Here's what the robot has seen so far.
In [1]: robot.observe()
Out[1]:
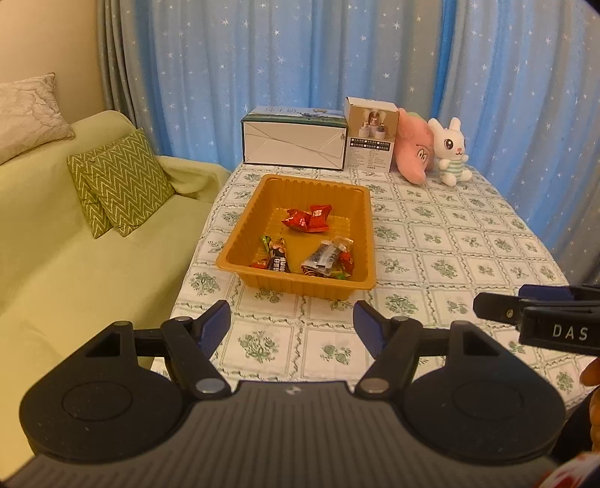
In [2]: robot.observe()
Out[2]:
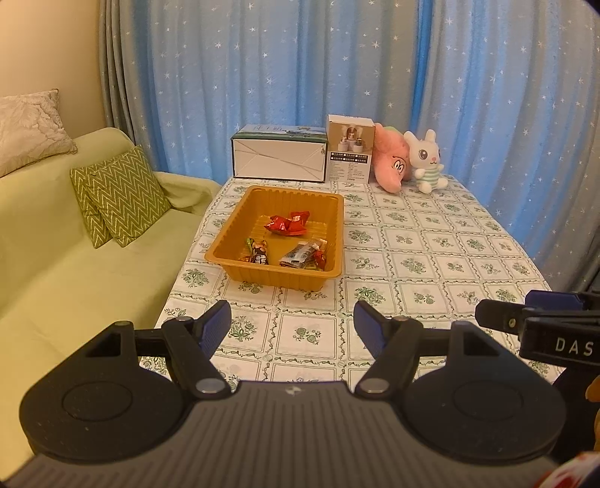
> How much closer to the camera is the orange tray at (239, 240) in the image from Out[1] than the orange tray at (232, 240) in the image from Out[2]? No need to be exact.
89 mm
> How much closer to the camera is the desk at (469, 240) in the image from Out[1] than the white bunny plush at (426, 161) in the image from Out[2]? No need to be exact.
216 mm
